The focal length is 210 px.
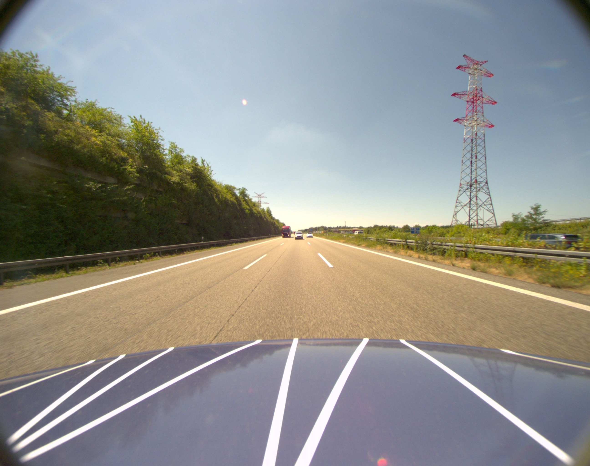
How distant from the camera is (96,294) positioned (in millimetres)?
6053

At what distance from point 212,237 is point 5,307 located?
23598 millimetres

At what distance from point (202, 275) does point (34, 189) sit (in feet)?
30.3

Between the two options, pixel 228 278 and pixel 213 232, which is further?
pixel 213 232

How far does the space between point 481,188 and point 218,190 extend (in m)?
88.1

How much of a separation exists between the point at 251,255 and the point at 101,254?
8.82 meters

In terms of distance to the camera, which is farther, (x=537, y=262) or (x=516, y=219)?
(x=516, y=219)

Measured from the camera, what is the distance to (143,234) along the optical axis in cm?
1611

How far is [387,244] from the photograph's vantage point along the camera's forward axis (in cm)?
1849

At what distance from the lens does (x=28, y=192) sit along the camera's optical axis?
9.79 meters

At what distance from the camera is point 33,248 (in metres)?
9.40

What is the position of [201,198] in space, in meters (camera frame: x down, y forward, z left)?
(-5.10, 28.69, 13.15)

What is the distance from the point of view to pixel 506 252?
7.74 metres

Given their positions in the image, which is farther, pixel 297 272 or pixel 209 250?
pixel 209 250

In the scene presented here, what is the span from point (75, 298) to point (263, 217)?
225 ft

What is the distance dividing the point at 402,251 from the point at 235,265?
12.3 meters

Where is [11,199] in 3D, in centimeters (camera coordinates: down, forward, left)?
(-162, 941, 1291)

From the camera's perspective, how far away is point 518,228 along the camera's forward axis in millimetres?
34124

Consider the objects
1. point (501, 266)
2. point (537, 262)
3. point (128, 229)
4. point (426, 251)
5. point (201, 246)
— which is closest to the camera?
point (537, 262)

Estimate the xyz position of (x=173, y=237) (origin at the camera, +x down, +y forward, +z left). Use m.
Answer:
(0.22, 19.40, 11.47)

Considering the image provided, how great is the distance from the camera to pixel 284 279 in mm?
7401

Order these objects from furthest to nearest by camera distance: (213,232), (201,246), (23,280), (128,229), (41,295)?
(213,232) > (201,246) > (128,229) > (23,280) > (41,295)

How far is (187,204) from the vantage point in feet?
81.3
